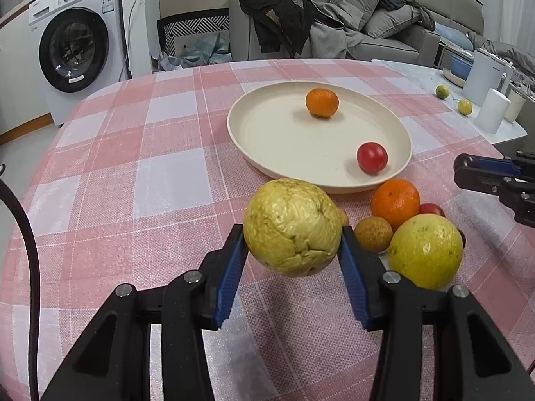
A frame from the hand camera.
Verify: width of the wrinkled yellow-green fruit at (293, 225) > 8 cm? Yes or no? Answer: No
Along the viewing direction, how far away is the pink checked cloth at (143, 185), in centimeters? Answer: Somewhere near 18.8 cm.
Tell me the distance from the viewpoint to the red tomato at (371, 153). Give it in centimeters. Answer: About 20.9 cm from the camera.
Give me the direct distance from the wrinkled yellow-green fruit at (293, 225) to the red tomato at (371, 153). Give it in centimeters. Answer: 14.2 cm or so.
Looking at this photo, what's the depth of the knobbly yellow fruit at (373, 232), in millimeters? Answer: Roughly 150 mm.
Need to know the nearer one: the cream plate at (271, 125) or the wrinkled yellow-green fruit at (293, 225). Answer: Looks like the wrinkled yellow-green fruit.
